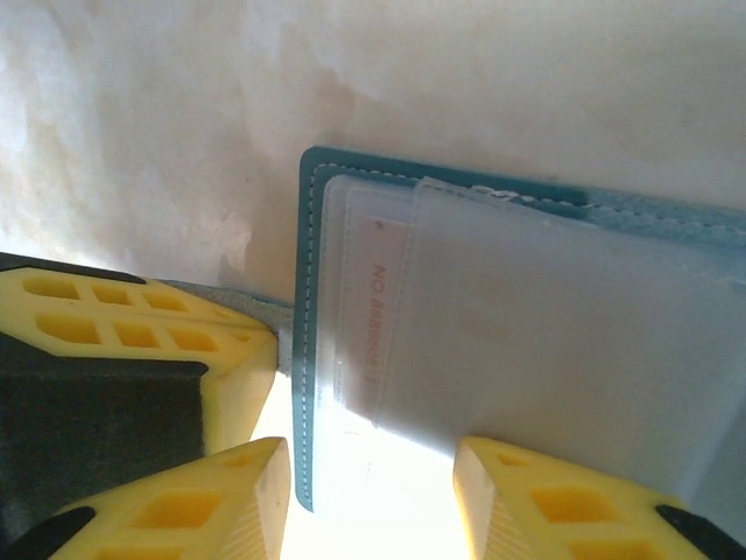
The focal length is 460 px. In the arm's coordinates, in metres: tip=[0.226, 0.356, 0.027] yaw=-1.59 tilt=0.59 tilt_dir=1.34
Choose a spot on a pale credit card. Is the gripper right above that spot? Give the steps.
Pale credit card: at (375, 293)
Going straight down, the gripper lands at: (396, 436)
Error right in the picture ≈ -0.006 m
Error up in the picture ≈ 0.033 m
Picture right, in the arm's axes = (cos(yaw), sin(yaw)) = (cos(-1.59), sin(-1.59)) = (-0.019, -1.000)
Picture up, in the arm's axes = (-sin(yaw), cos(yaw)) = (1.000, -0.019)
Move = error right × picture right + error up × picture up = -0.006 × (-0.019, -1.000) + 0.033 × (1.000, -0.019) = (0.033, 0.005) m
New position = tip + move = (0.226, 0.356) + (0.033, 0.005) = (0.259, 0.361) m
Distance to move = √(0.033² + 0.005²) = 0.033 m
Lined up (within 0.02 m)? 0.033 ≥ 0.02, so no
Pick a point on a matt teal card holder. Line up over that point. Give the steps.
Matt teal card holder: at (305, 351)
Going straight down, the gripper lands at: (396, 436)
Error right in the picture ≈ -0.026 m
Error up in the picture ≈ 0.012 m
Picture right, in the arm's axes = (cos(yaw), sin(yaw)) = (cos(-1.59), sin(-1.59)) = (-0.019, -1.000)
Picture up, in the arm's axes = (-sin(yaw), cos(yaw)) = (1.000, -0.019)
Move = error right × picture right + error up × picture up = -0.026 × (-0.019, -1.000) + 0.012 × (1.000, -0.019) = (0.012, 0.026) m
New position = tip + move = (0.226, 0.356) + (0.012, 0.026) = (0.238, 0.382) m
Distance to move = √(0.012² + 0.026²) = 0.029 m
Already lined up (within 0.02 m)? 0.029 ≥ 0.02, so no
